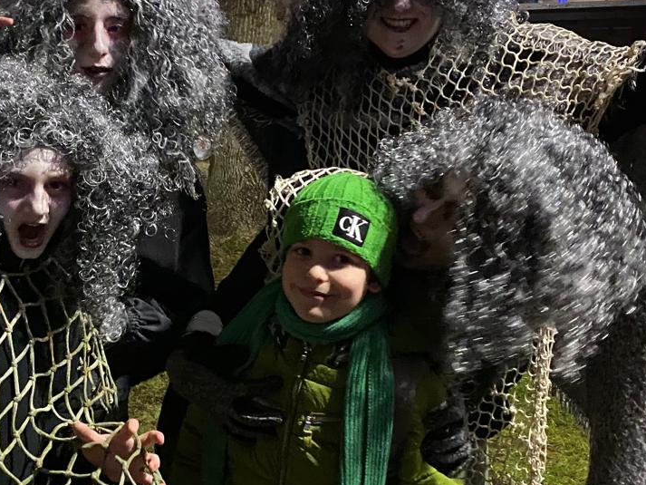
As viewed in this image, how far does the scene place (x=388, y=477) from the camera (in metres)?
1.81

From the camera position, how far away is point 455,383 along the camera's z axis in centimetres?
188

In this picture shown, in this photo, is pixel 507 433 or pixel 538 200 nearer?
pixel 538 200

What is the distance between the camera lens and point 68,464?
1734 mm

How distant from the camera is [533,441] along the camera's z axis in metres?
2.04

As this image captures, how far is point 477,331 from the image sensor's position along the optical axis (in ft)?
5.45

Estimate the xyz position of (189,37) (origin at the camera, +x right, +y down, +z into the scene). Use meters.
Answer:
(-0.27, -0.41, 2.01)

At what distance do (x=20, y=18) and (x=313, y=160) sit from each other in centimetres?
71

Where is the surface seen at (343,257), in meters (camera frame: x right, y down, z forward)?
(0.03, 0.03, 1.73)

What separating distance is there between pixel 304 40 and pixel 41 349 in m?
0.91

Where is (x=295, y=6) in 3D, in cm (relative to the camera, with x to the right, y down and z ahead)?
(-6, -51, 223)

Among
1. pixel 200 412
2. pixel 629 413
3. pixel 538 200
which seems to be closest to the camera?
pixel 538 200

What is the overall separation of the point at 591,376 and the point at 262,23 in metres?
4.86

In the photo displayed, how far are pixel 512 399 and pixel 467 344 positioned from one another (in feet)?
1.35

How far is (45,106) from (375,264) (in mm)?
619

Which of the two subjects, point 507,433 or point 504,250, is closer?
point 504,250

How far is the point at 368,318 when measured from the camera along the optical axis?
1.76m

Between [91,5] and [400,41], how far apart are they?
0.64 metres

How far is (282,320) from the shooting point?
180 centimetres

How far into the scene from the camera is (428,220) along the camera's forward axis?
1.74 m

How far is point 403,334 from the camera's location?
1818 mm

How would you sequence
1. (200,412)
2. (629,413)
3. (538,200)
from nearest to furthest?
(538,200)
(200,412)
(629,413)

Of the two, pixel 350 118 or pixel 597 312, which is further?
pixel 350 118
